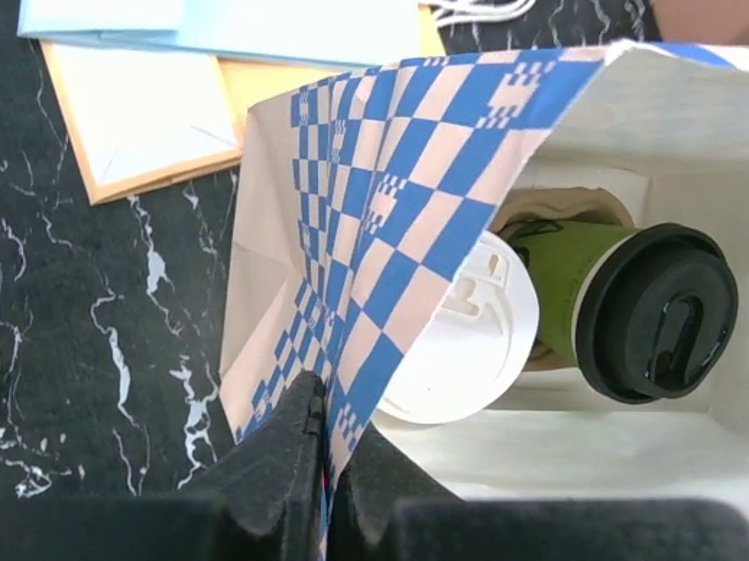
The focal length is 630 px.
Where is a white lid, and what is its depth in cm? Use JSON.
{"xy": [464, 360], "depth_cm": 26.2}
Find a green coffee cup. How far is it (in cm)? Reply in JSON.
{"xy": [635, 288], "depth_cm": 27.4}
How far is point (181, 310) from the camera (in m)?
0.407
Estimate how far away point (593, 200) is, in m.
0.333
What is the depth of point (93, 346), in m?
0.397
